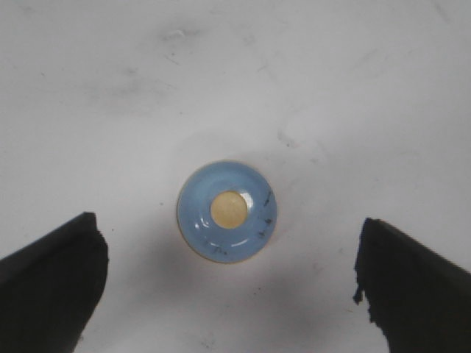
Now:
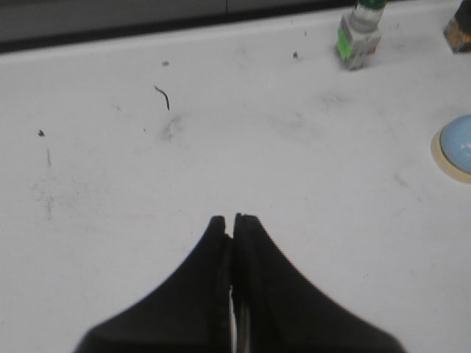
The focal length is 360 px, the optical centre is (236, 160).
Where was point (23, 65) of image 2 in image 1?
out of view
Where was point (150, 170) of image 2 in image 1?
out of view
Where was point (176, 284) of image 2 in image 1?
on the gripper
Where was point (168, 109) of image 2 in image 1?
out of view
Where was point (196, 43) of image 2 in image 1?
out of view
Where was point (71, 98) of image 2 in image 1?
out of view
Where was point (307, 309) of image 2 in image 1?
on the gripper
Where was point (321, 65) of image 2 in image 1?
out of view
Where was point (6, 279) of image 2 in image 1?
out of view
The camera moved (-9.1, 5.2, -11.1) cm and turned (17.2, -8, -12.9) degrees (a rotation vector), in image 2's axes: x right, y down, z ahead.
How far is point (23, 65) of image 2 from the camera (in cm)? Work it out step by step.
Match in image 1: out of view, so can't triangulate
Depth by eye ~ 39.9 cm
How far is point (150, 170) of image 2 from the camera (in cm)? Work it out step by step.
Match in image 1: out of view, so can't triangulate
Depth by eye ~ 34.3 cm
